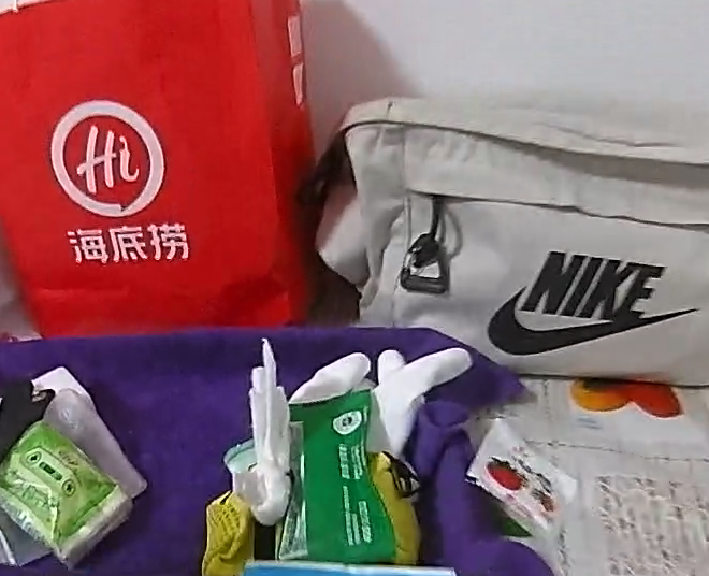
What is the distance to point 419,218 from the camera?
0.44 meters

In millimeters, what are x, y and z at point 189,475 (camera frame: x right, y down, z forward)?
(-97, 110, 372)

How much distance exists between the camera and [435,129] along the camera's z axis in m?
0.41

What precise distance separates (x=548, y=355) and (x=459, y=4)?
0.27 metres

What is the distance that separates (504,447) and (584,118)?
0.23 m

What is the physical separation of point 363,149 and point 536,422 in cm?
21.0

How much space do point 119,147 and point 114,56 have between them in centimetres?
6.4

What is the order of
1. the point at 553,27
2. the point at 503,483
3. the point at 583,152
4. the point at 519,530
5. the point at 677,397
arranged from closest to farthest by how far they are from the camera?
the point at 519,530 < the point at 503,483 < the point at 583,152 < the point at 677,397 < the point at 553,27

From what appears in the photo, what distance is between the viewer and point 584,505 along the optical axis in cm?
35.3

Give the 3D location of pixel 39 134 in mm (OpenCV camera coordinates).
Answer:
(-215, -116, 420)

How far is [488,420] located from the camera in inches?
16.47

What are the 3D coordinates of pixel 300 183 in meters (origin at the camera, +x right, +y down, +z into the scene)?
(-0.038, -0.078, 0.483)

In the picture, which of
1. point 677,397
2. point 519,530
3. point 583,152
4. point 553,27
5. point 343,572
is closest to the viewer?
point 343,572

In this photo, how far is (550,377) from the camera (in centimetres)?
45.7

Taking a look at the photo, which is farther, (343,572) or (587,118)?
(587,118)

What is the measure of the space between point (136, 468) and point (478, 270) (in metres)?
0.25

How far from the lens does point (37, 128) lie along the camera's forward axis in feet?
1.37

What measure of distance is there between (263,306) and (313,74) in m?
0.20

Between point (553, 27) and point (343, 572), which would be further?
point (553, 27)

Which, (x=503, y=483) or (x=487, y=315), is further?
(x=487, y=315)

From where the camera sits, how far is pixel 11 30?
38.4cm

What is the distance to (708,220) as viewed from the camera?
15.86 inches

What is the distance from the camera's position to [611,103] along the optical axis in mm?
504
